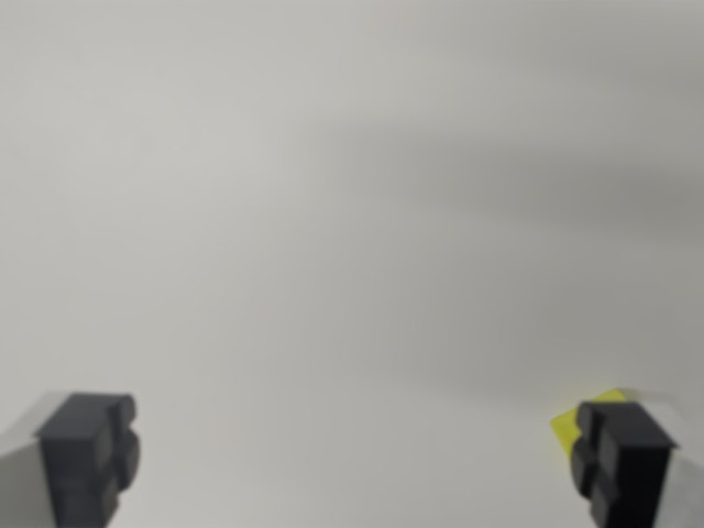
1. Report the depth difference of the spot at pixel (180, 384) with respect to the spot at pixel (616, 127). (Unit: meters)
0.060 meters
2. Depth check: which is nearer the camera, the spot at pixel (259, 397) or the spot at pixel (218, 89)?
the spot at pixel (218, 89)
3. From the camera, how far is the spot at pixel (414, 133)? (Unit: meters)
0.360 meters
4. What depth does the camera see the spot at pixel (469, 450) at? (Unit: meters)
0.419 meters
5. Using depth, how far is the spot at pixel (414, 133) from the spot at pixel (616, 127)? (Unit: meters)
0.127 meters
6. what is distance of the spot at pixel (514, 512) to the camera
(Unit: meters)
0.429 meters
